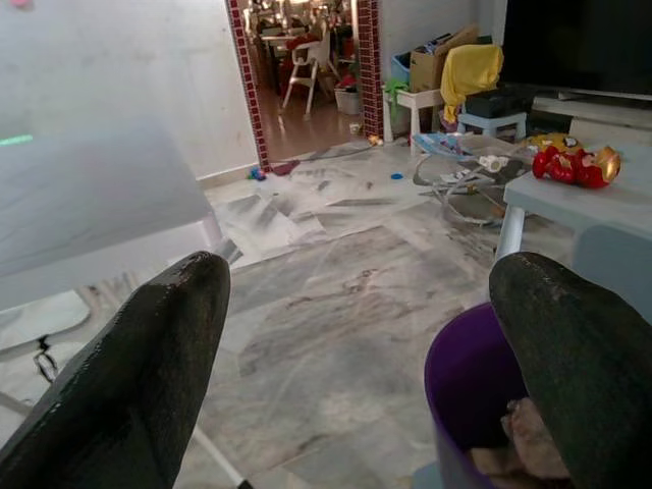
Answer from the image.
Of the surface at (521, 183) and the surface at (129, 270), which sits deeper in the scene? The surface at (521, 183) is farther.
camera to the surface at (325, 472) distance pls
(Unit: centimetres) Looks like 95 cm.
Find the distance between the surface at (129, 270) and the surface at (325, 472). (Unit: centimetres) I'd say 70 cm.
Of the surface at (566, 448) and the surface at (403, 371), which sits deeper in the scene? The surface at (403, 371) is the farther one.
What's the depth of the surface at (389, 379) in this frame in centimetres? The camera is 113 cm from the surface at (389, 379).
